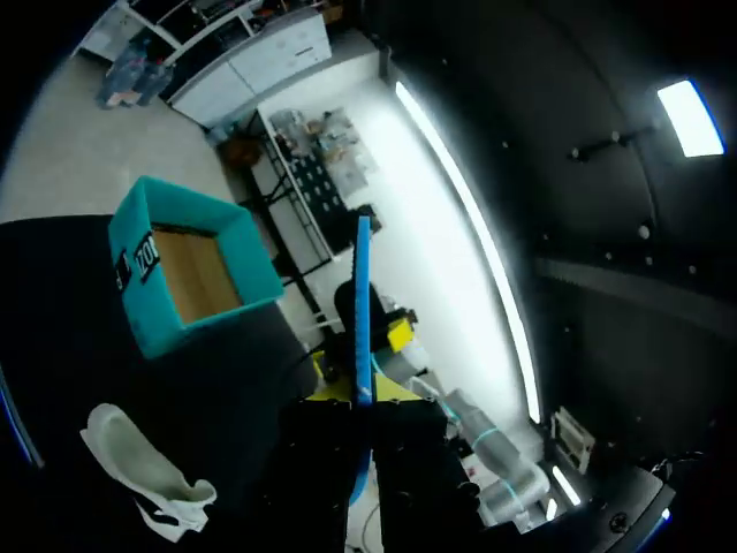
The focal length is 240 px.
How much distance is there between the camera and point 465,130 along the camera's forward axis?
8.217 ft

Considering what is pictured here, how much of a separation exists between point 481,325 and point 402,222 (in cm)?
187.3

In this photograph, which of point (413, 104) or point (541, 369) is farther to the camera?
point (541, 369)

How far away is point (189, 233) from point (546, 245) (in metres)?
3.456

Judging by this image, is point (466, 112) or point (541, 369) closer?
point (466, 112)

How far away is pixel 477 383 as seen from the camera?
11.294 feet

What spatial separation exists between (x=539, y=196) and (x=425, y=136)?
1.726 m

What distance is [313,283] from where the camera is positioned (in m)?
3.125

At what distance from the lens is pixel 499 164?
2.531 meters

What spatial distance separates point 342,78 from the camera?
2.493 meters

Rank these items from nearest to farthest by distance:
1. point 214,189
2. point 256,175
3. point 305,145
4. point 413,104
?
1. point 214,189
2. point 413,104
3. point 305,145
4. point 256,175

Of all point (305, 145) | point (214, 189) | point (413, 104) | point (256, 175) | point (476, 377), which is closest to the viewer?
point (214, 189)

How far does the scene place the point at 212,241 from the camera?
0.634 m

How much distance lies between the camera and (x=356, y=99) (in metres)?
2.787

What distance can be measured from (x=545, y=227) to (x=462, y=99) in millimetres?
1966

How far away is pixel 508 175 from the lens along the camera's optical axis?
2.541 m

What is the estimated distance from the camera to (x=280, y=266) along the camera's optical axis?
291.8cm

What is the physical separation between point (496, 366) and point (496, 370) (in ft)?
0.226

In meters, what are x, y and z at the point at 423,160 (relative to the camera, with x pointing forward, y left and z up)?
(2.935, -0.713, 1.656)

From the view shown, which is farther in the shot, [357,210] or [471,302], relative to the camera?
[471,302]

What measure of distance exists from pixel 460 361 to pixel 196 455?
3.627 metres

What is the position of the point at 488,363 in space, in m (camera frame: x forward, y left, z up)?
(3.384, -1.875, -1.266)

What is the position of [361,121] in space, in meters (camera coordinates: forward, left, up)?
(2.838, 0.129, 2.246)
